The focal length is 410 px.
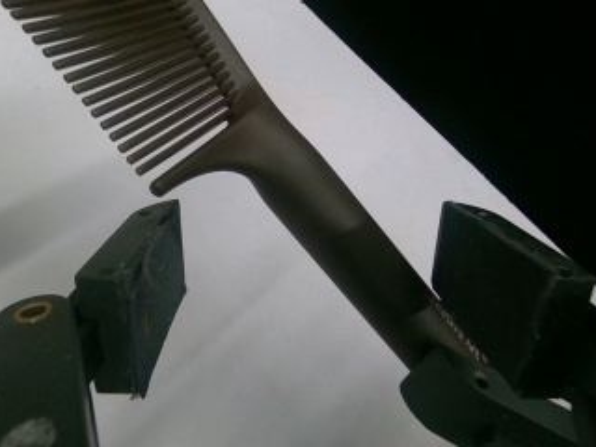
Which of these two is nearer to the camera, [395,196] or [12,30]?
[12,30]

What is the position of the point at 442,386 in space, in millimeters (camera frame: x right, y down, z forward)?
(35, 40, 101)

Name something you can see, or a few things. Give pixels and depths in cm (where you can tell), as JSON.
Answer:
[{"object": "handle", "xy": [330, 224], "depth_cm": 9.4}, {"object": "teeth", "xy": [144, 84]}]

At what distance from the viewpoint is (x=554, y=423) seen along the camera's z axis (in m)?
0.076

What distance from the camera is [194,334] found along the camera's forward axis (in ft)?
0.616

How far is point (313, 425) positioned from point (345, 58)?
0.286 metres

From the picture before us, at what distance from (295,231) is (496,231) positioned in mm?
43

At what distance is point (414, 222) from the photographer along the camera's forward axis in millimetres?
291

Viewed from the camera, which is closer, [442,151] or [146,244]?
[146,244]

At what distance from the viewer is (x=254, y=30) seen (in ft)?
1.031

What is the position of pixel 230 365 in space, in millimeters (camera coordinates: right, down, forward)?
(-32, 67, 189)

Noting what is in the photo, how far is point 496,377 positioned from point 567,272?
0.130ft

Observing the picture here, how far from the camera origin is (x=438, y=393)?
0.102 meters

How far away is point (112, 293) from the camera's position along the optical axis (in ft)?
0.215

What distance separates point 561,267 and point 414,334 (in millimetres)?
40

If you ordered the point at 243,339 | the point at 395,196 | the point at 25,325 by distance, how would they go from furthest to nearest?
the point at 395,196, the point at 243,339, the point at 25,325

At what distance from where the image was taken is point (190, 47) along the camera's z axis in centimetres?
8.2

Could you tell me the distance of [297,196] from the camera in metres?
0.091
